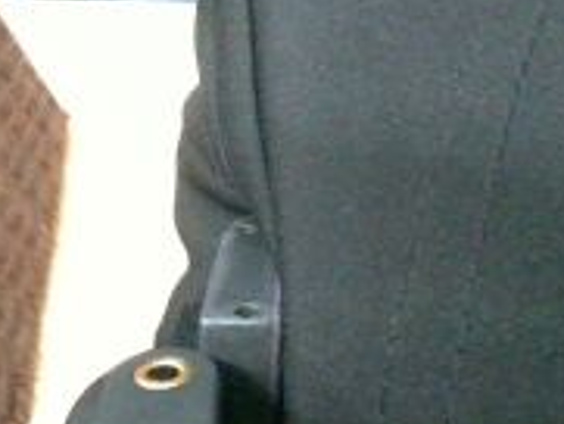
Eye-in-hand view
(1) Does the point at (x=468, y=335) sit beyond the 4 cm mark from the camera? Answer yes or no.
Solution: yes
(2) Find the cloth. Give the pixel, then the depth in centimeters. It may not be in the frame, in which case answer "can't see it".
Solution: (x=478, y=179), 6.6 cm
